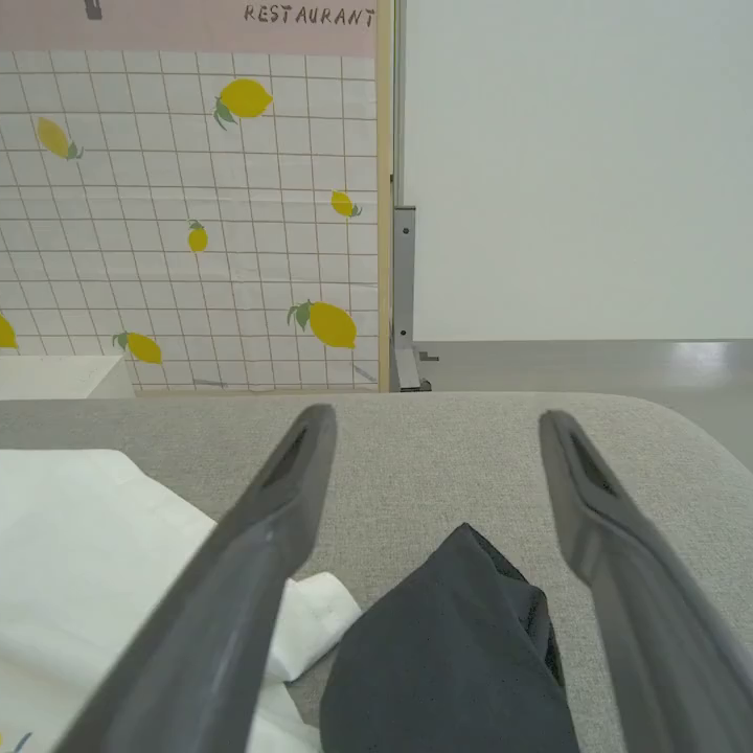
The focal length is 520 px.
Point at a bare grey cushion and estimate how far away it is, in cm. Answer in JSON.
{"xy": [435, 472], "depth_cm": 35.4}
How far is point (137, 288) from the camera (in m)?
0.883
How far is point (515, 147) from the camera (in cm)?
98.7
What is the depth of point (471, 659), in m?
0.228
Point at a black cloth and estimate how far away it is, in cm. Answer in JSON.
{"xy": [445, 683], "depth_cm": 21.8}
